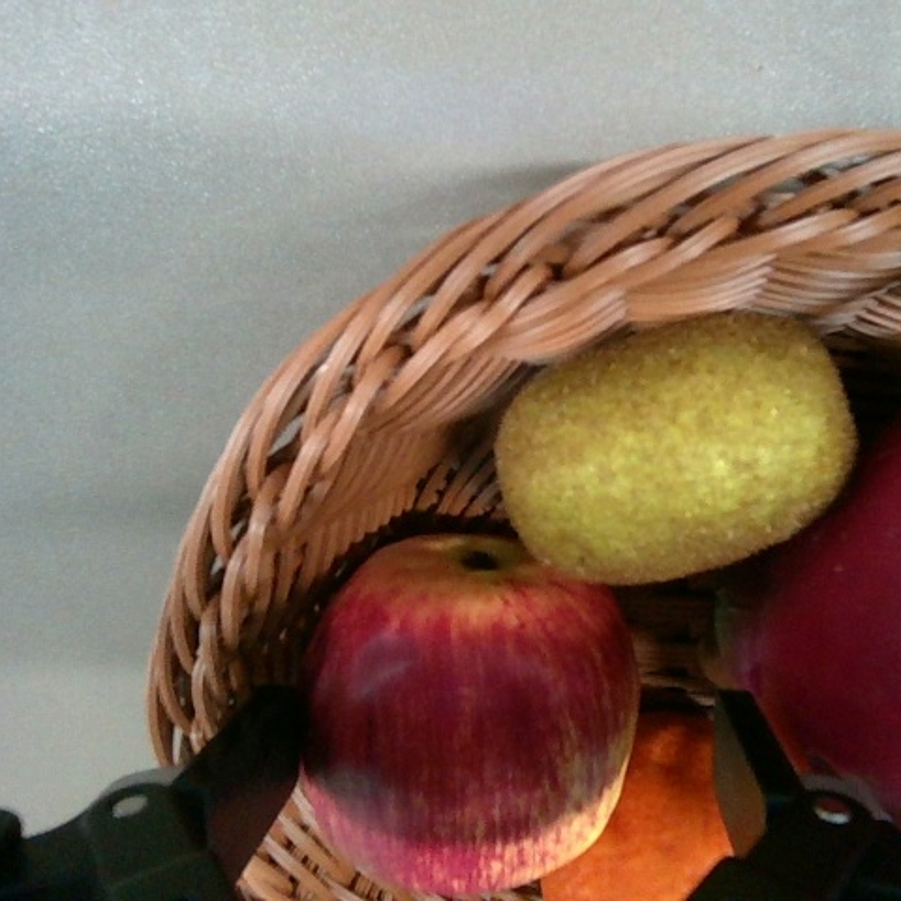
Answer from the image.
> Does a 9.2 cm opening suffice to grasp the yellow-green fuzzy fruit across its width? (Y/N)
Y
> What's the depth to the brown wicker basket?
10.7 cm
> Estimate the distance between the camera and the red apple.
12.5 cm
> The yellow-green fuzzy fruit: how long?
6.1 cm
